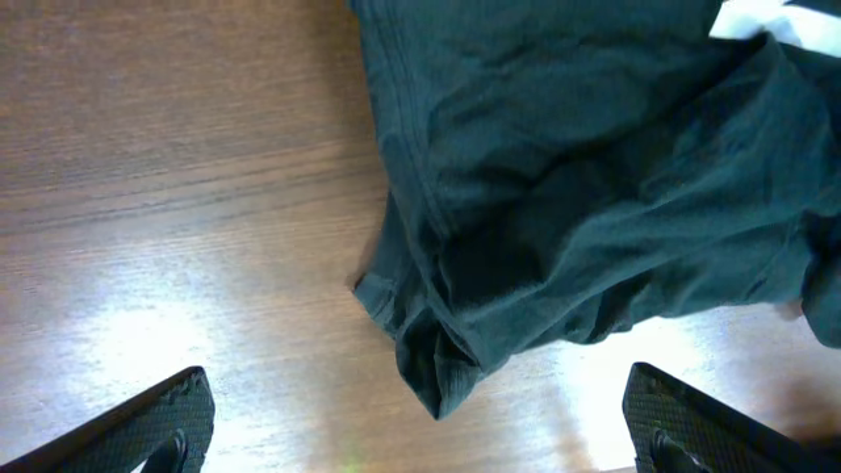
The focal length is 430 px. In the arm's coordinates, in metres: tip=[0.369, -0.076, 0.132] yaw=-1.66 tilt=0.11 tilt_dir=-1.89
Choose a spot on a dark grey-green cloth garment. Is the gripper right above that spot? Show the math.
Dark grey-green cloth garment: pixel (609, 143)
Spot straight below the gripper: (392, 193)
Error right in the picture ≈ 0.099 m
Error up in the picture ≈ 0.022 m
Picture right, in the arm's axes = (cos(yaw), sin(yaw)) = (cos(-1.66), sin(-1.66)) = (-0.089, -0.996)
Picture up, in the arm's axes = (-sin(yaw), cos(yaw)) = (0.996, -0.089)
Move = error right · picture right + error up · picture up = 0.099 · (-0.089, -0.996) + 0.022 · (0.996, -0.089) = (0.013, -0.101) m
Target = tip + move = (0.369, -0.076) + (0.013, -0.101) = (0.382, -0.177) m
Length of the move = √(0.013² + (-0.101)²) = 0.102 m
Lined up (within 0.02 m)? 0.102 ≥ 0.02, so no
